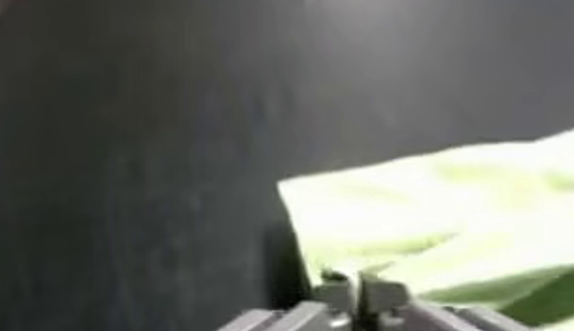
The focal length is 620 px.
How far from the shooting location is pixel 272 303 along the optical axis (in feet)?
0.90

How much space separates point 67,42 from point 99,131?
12.7 cm

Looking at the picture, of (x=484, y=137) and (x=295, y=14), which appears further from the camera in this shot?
(x=295, y=14)

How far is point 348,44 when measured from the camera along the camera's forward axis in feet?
1.42

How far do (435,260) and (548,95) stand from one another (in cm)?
16.8

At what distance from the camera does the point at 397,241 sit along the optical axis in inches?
10.75

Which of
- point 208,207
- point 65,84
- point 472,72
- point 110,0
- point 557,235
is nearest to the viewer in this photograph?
point 557,235

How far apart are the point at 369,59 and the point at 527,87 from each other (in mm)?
105

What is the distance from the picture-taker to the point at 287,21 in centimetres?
46.4

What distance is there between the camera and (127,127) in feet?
1.28

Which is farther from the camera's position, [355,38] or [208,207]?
[355,38]

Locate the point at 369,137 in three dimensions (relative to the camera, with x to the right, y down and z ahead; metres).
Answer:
(0.048, -0.017, 0.354)

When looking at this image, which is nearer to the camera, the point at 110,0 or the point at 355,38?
the point at 355,38

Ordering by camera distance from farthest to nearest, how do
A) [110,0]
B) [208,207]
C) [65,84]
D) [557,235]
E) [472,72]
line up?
[110,0]
[65,84]
[472,72]
[208,207]
[557,235]

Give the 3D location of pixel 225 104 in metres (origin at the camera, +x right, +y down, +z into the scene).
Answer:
(-0.038, -0.038, 0.393)

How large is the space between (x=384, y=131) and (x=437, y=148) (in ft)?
0.11

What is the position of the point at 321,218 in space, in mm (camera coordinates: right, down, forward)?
(16, 23, 277)

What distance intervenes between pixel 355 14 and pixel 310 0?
0.04m

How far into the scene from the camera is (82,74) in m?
0.44

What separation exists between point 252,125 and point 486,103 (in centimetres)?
14.1

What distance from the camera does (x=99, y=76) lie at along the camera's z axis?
1.435 ft

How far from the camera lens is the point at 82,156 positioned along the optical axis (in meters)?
0.37

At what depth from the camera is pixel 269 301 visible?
0.905 feet
